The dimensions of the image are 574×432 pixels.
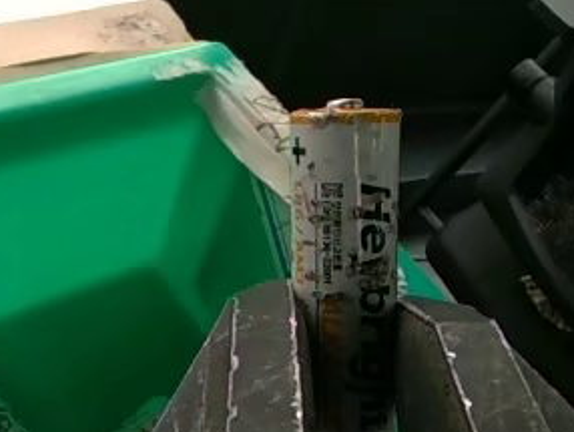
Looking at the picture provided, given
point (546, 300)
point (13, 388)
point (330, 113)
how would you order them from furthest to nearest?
1. point (546, 300)
2. point (13, 388)
3. point (330, 113)

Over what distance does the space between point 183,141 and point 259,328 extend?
169 millimetres

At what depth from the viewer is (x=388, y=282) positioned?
0.317 ft

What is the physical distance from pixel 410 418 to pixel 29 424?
6.24 inches

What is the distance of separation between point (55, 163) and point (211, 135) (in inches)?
2.06

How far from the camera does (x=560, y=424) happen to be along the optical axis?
6.8cm

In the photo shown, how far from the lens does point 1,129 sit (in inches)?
7.64

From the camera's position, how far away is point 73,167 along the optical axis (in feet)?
0.719

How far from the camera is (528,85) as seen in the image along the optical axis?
35.70 inches

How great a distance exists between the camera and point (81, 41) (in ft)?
1.229

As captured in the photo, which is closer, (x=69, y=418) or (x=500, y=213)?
(x=69, y=418)

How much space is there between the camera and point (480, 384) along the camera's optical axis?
0.236ft

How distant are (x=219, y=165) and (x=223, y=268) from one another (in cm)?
3.3

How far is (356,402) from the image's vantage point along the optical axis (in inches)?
3.85

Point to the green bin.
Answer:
[19, 248]

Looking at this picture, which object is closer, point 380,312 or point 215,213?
point 380,312

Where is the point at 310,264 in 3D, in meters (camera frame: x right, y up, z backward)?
(0.003, -0.006, -0.096)

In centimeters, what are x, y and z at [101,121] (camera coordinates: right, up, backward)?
(-5.0, 2.5, -21.9)
